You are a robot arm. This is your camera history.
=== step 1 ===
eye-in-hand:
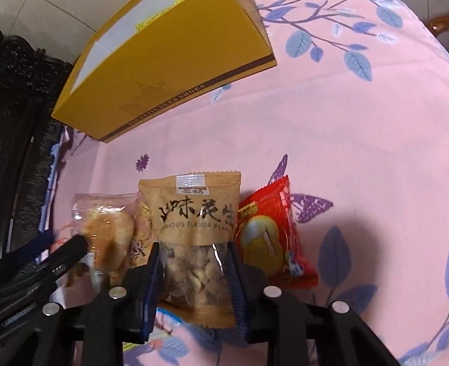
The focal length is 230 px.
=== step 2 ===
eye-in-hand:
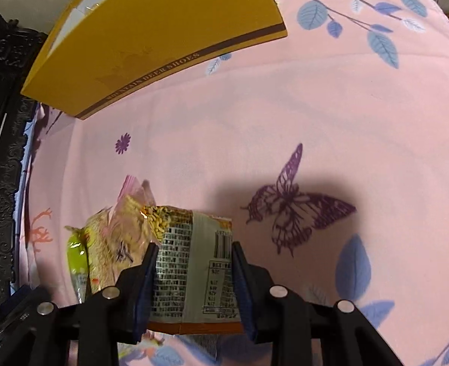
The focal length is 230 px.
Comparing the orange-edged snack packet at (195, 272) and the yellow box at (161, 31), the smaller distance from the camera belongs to the orange-edged snack packet.
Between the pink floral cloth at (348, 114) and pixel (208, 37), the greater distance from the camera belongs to pixel (208, 37).
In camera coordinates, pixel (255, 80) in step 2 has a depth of 18.9 centimeters.
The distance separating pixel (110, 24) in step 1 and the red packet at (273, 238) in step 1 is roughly 48.3 centimeters.
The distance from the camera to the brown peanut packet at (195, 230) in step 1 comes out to 11.1 centimeters.
